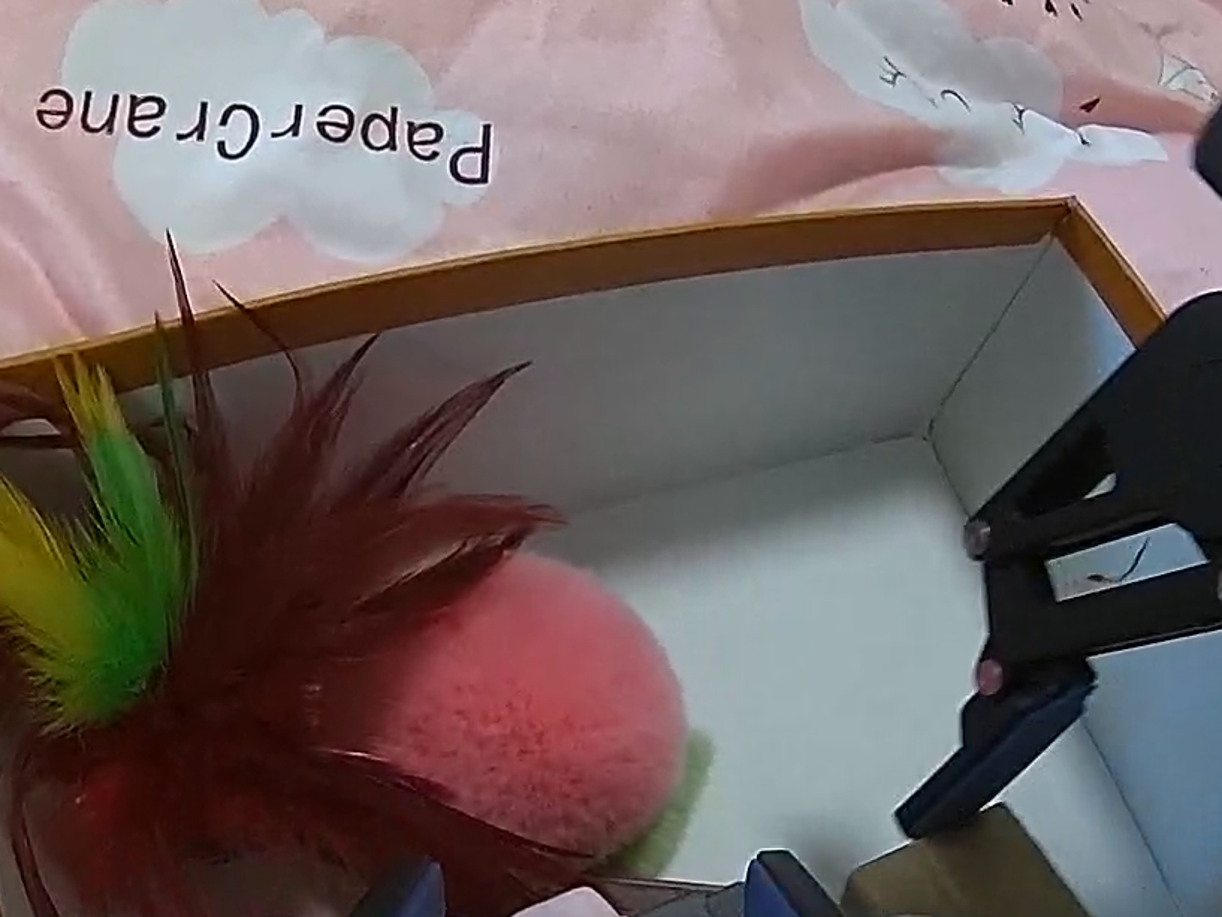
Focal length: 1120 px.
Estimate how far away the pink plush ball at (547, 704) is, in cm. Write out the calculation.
Real span ≈ 6.5 cm
Edges: (428, 632), (676, 782)
Span in pixels = √((676 - 428)² + (782 - 632)²) = 290 px
Depth = focal length × real span / span in pixels = 1120 × 6.5 / 290 = 25.1 cm
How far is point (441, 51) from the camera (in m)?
0.38
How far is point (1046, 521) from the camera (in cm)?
19.3
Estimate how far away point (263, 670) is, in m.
0.21
